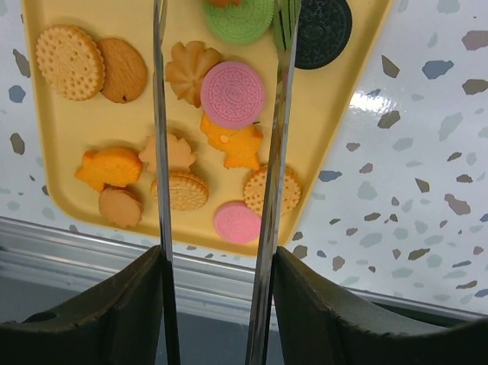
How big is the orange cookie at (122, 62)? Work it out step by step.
True span: about 4.1 cm
Edges: (120, 40), (126, 103)
Span in pixels = sqrt((126 - 120)^2 + (103 - 40)^2) = 63 px
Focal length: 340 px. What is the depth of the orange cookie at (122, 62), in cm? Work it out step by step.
Depth = focal length * true span / span in pixels = 340 * 4.1 / 63 = 22.1 cm
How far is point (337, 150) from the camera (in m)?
0.27
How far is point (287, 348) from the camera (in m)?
0.12
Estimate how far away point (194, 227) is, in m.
0.32
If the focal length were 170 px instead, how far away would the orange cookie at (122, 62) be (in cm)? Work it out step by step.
Depth = focal length * true span / span in pixels = 170 * 4.1 / 63 = 11.1 cm
